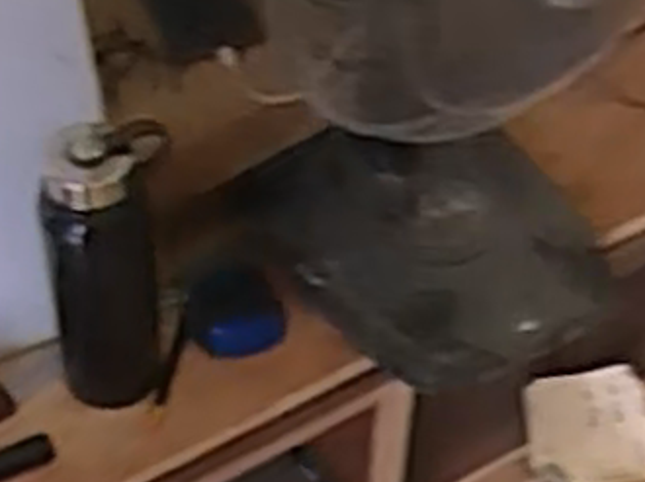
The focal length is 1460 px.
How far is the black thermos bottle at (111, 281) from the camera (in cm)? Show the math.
Edges: (105, 121), (102, 409)
True size ≈ 23.2 cm
Size in pixels = sqrt((105 - 102)^2 + (409 - 121)^2) = 288 px
Distance from the camera = focal length * true size / size in pixels = 1460 * 23.2 / 288 = 117.6 cm
